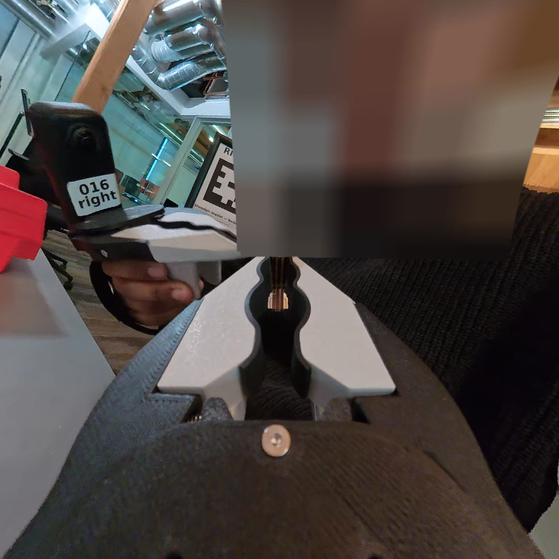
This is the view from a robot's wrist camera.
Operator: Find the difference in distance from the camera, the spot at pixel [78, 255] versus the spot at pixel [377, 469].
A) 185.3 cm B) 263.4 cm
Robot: B
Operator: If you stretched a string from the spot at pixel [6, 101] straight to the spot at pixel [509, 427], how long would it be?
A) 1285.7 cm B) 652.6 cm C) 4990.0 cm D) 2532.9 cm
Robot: B
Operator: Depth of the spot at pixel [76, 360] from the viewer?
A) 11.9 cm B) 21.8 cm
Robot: B
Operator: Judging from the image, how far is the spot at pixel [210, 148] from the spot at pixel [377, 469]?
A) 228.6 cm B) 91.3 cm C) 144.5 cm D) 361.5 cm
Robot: B
